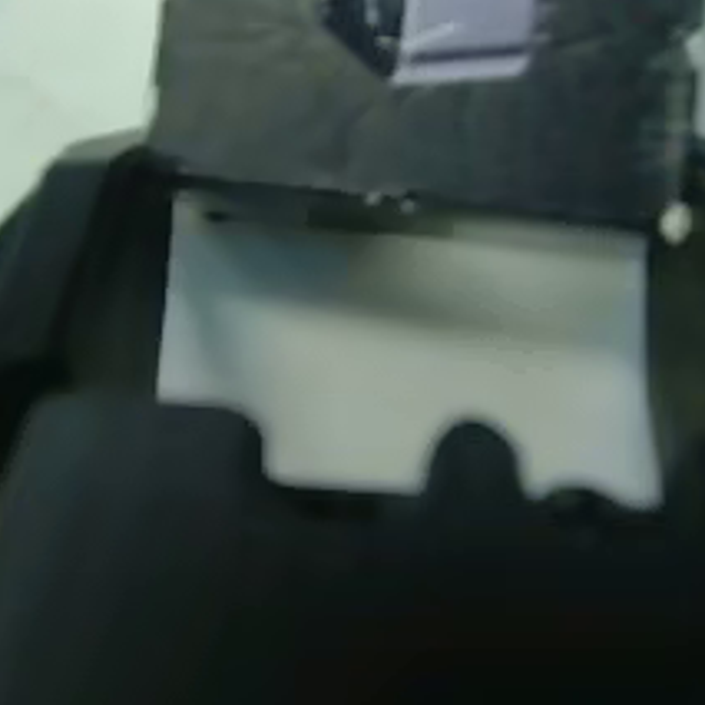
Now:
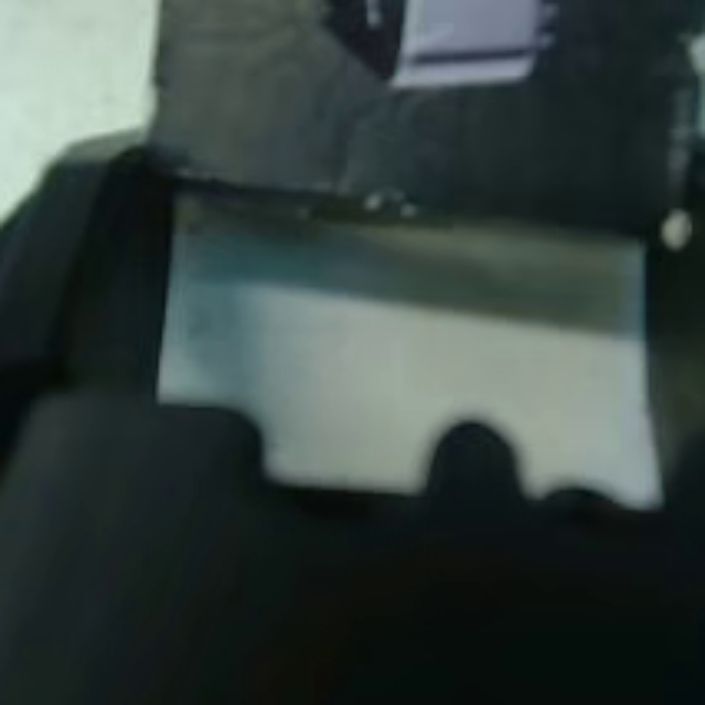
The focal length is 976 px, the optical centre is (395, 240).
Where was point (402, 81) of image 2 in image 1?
moved
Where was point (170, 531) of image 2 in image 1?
on the gripper
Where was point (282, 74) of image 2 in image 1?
moved
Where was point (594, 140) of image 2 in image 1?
moved
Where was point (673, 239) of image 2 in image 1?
on the gripper
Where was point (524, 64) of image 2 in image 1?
moved
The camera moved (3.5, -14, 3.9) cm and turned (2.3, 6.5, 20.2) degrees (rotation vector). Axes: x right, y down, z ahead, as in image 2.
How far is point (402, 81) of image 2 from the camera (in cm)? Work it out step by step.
Same point in image 1: it moved, so can't triangulate
Depth by eye ≈ 9.6 cm
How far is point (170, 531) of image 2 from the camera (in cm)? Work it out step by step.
Same point in image 1: it moves with the camera, so can't triangulate
Depth by eye ≈ 5.2 cm
